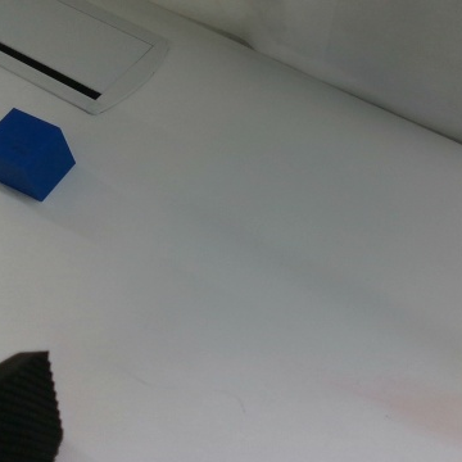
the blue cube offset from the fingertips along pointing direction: 15 inches.
